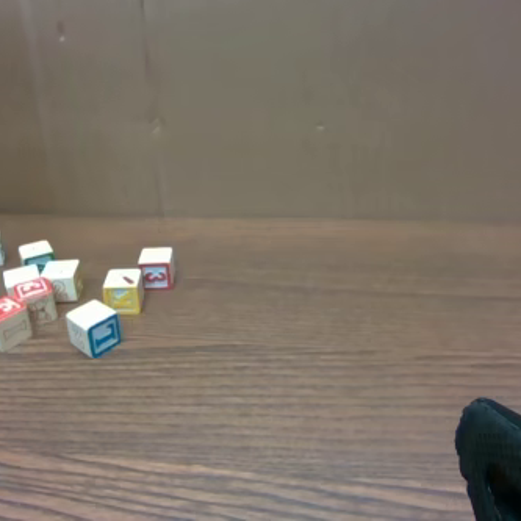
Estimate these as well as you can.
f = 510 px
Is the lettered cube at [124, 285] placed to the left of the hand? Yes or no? Yes
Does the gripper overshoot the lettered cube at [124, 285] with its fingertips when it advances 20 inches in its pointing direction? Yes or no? Yes
